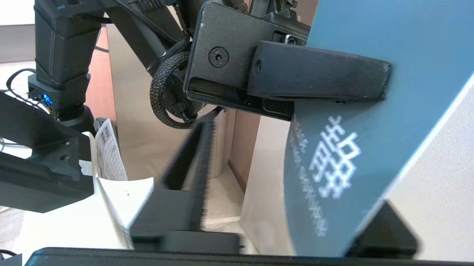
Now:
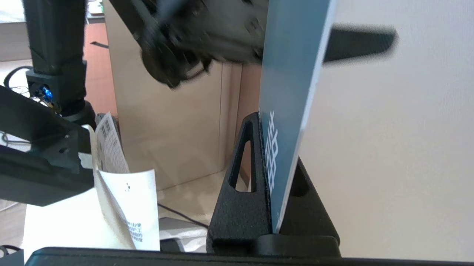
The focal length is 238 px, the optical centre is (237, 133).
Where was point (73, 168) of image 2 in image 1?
[74, 175]
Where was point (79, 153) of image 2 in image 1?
[79, 161]
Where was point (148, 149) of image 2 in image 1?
[146, 154]
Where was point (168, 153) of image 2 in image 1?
[166, 159]
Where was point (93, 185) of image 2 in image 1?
[93, 192]
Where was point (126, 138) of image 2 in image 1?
[124, 143]
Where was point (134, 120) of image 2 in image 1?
[133, 125]
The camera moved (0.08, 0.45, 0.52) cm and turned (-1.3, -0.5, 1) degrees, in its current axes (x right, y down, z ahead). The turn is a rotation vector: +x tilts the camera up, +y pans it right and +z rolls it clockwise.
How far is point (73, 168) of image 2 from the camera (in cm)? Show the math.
In image 1: (74, 175)
Lens distortion: small
Without the rotation = (74, 175) rotated by (1.3, 0.5, -1) degrees = (78, 172)
Shift in x = 78 - 73 = 5 px, too small to triangulate
Estimated depth ≈ 23.9 cm
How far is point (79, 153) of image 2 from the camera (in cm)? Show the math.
In image 1: (79, 161)
Lens distortion: small
Without the rotation = (79, 161) rotated by (1.3, 0.5, -1) degrees = (83, 158)
Shift in y = 158 - 153 = 5 px, too small to triangulate
Estimated depth ≈ 25.5 cm
